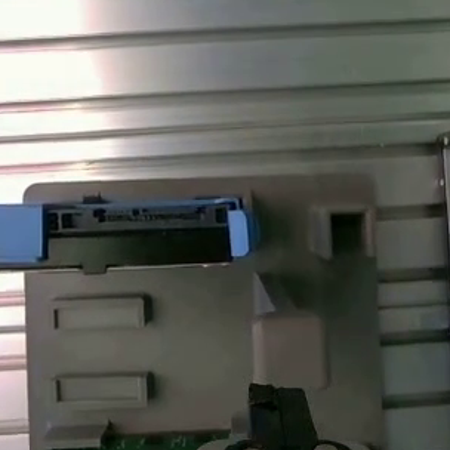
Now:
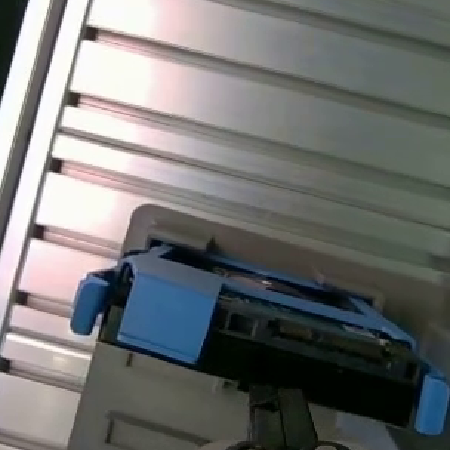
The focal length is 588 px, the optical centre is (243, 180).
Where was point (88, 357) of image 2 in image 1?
[23, 334]
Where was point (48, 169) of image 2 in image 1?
out of view
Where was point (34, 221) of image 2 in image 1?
out of view
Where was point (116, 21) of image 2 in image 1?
out of view
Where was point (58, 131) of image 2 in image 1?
out of view
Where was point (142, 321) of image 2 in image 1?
out of view
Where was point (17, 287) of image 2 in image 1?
out of view
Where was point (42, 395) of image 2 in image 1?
out of view
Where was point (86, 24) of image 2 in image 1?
out of view
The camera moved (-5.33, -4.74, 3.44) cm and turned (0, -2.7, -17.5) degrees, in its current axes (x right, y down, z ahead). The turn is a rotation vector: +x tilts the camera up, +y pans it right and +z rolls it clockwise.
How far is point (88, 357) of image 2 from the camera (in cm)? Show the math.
In image 1: (23, 334)
Lens distortion: small
Without the rotation = (23, 334) rotated by (0, 2.7, 17.5) degrees = (18, 263)
Parallax in y = 263 − 357 = -94 px
Pixels from centre = 263 − 180 = 83 px
Depth = (focal length × move down − pixels from centre × move ahead) / parallax = (588 × (-4.74) − 83 × 3.44) / (-94) = (-2787.12 − 285.52) / (-94) = -3072.64 / (-94) = 32.7 cm
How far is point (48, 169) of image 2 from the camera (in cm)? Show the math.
In image 1: out of view, so can't triangulate
Estimated depth ≈ 33.9 cm
